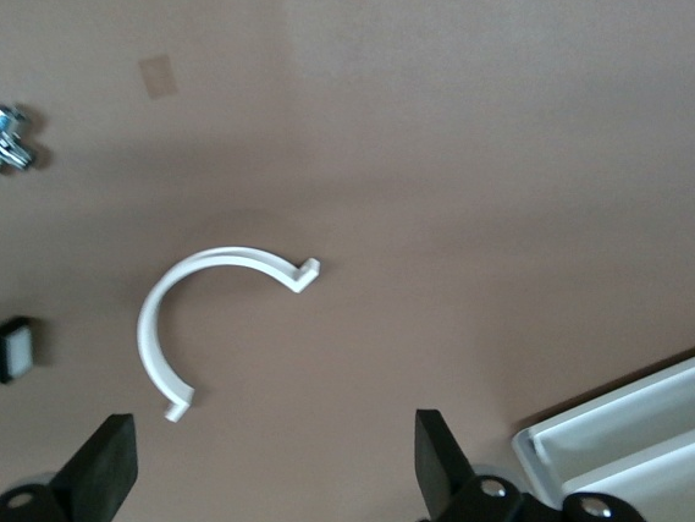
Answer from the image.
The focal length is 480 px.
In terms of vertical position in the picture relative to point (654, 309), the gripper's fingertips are further down.
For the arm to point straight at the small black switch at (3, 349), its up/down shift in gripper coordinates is 5 cm down.
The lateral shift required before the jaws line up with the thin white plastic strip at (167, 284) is 11 cm to the left.
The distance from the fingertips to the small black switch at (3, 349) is 34 cm.
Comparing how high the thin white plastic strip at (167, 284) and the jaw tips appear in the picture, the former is higher.
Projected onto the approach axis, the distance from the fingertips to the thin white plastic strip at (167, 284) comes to 23 cm.
